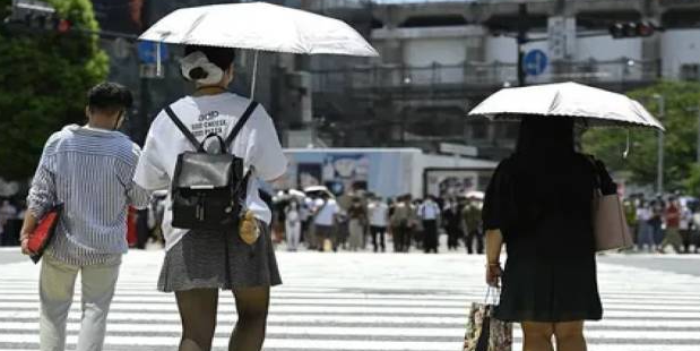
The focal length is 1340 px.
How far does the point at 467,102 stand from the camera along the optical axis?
2745 inches

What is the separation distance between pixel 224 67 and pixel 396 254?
887 inches

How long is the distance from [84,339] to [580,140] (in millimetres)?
42451

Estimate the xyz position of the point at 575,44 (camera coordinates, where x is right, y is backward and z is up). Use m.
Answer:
(11.16, -66.66, 6.48)

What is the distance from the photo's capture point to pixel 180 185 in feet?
16.6

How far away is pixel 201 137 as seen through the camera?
517 cm

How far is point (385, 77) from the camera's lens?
2743 inches

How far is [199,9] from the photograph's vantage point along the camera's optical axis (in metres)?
5.46

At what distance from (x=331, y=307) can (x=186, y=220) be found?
783 cm

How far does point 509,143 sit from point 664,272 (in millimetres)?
47217

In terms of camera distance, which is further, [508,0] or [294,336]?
[508,0]

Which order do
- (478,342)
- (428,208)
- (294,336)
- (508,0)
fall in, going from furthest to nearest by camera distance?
1. (508,0)
2. (428,208)
3. (294,336)
4. (478,342)

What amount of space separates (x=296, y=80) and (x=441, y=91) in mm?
16600

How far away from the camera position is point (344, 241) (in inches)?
1279

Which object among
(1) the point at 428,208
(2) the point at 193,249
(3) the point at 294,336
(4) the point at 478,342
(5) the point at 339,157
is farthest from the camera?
(5) the point at 339,157

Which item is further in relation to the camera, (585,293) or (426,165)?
(426,165)

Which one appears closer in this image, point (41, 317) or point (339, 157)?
point (41, 317)

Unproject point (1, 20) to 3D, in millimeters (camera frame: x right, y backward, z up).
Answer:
(-9252, -35552, 4101)

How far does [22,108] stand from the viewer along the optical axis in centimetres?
3520

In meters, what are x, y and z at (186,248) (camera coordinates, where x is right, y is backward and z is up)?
(-0.63, -5.13, -0.28)

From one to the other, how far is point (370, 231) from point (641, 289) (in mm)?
16426

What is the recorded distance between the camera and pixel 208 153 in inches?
201

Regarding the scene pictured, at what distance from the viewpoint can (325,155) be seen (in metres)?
38.8
